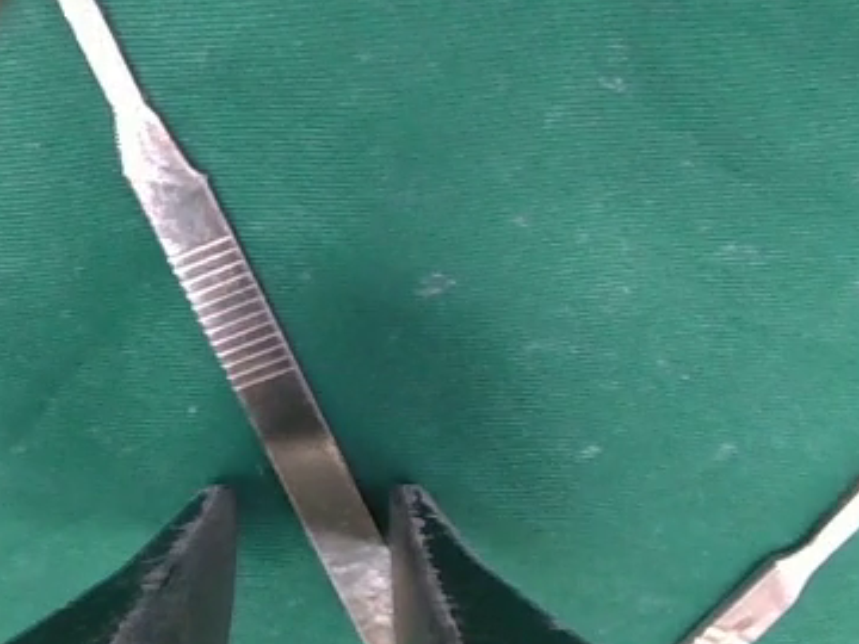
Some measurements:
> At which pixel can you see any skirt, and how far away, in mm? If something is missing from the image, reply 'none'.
none
